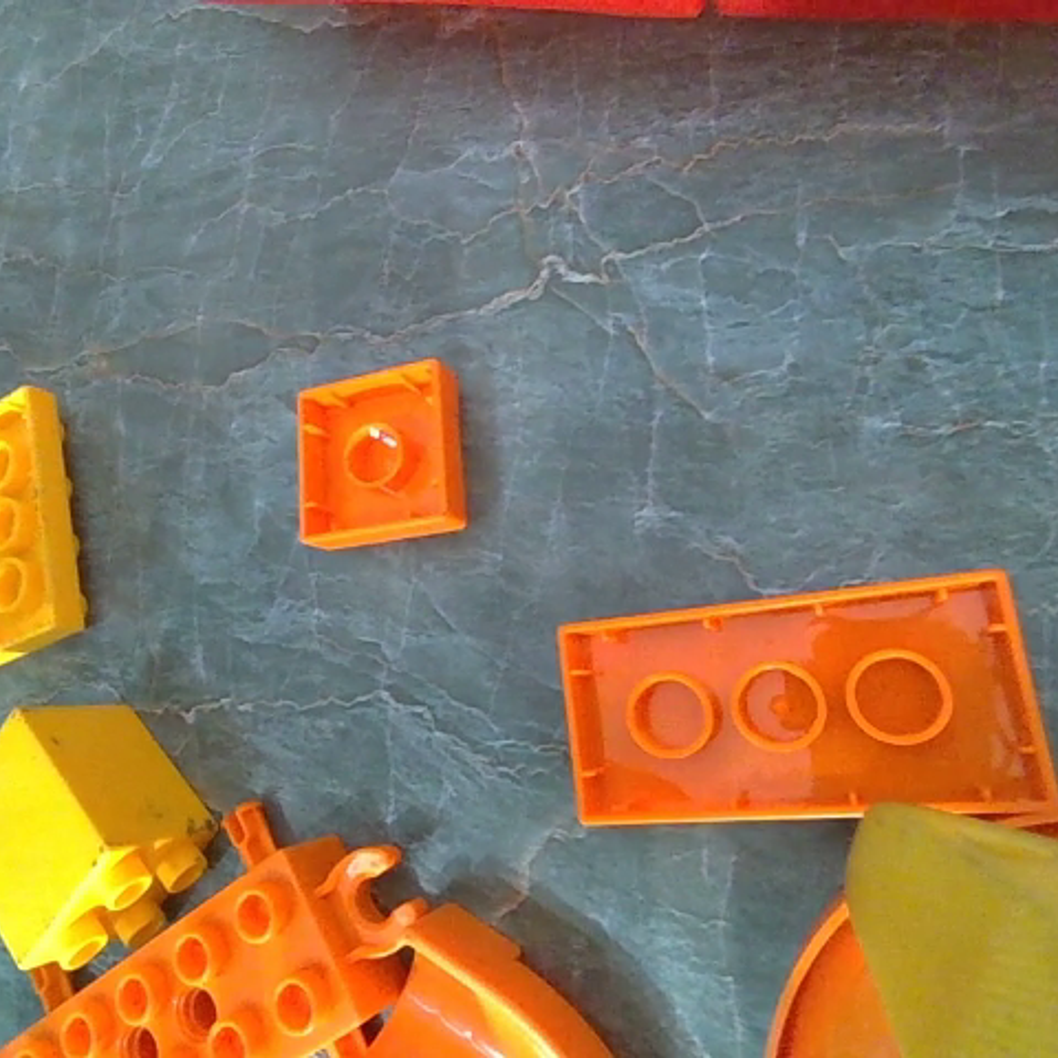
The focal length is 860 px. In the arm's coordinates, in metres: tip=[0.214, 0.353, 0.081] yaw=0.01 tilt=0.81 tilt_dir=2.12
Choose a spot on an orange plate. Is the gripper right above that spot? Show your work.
Orange plate: at (829, 1015)
Going straight down, the gripper lands at: (567, 804)
Offset right in the picture ≈ 0.036 m
Offset up in the picture ≈ -0.028 m
Picture right, in the arm's axes = (cos(yaw), sin(yaw)) = (cos(0.01), sin(0.01)) = (1.000, 0.010)
Picture up, in the arm's axes = (-sin(yaw), cos(yaw)) = (-0.010, 1.000)
Move = offset right · picture right + offset up · picture up = 0.036 · (1.000, 0.010) + (-0.028) · (-0.010, 1.000) = (0.036, -0.028) m
New position = tip + move = (0.214, 0.353) + (0.036, -0.028) = (0.250, 0.325) m
Distance to move = √(0.036² + (-0.028)²) = 0.046 m
Lined up (within 0.02 m)? 0.046 ≥ 0.02, so no
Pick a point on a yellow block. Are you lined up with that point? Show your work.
Yellow block: at (93, 825)
Going straight down, the gripper lands at: (567, 804)
Offset right in the picture ≈ -0.084 m
Offset up in the picture ≈ -0.006 m
Picture right, in the arm's axes = (cos(yaw), sin(yaw)) = (cos(0.01), sin(0.01)) = (1.000, 0.010)
Picture up, in the arm's axes = (-sin(yaw), cos(yaw)) = (-0.010, 1.000)
Move = offset right · picture right + offset up · picture up = -0.084 · (1.000, 0.010) + (-0.006) · (-0.010, 1.000) = (-0.084, -0.007) m
New position = tip + move = (0.214, 0.353) + (-0.084, -0.007) = (0.130, 0.346) m
Distance to move = √((-0.084)² + (-0.007)²) = 0.084 m
Lined up (within 0.02 m)? 0.084 ≥ 0.02, so no
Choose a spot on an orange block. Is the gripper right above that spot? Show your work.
Orange block: at (829, 704)
Going straight down, the gripper lands at: (567, 804)
Offset right in the picture ≈ 0.039 m
Offset up in the picture ≈ 0.015 m
Picture right, in the arm's axes = (cos(yaw), sin(yaw)) = (cos(0.01), sin(0.01)) = (1.000, 0.010)
Picture up, in the arm's axes = (-sin(yaw), cos(yaw)) = (-0.010, 1.000)
Move = offset right · picture right + offset up · picture up = 0.039 · (1.000, 0.010) + 0.015 · (-0.010, 1.000) = (0.039, 0.015) m
New position = tip + move = (0.214, 0.353) + (0.039, 0.015) = (0.253, 0.368) m
Distance to move = √(0.039² + 0.015²) = 0.042 m
Lined up (within 0.02 m)? 0.042 ≥ 0.02, so no
